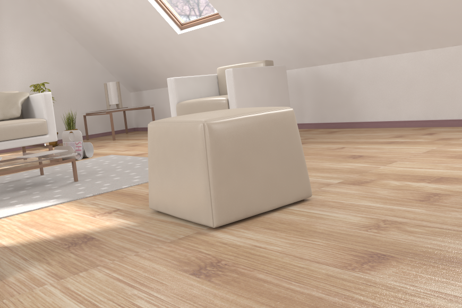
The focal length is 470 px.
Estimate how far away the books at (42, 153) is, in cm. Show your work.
Endpoints: (17, 156), (68, 151)
Real size ≈ 34.8 cm
Size in pixels = sqrt((68 - 17)^2 + (156 - 151)^2) = 51 px
Depth = focal length * real size / size in pixels = 470 * 34.8 / 51 = 320.7 cm
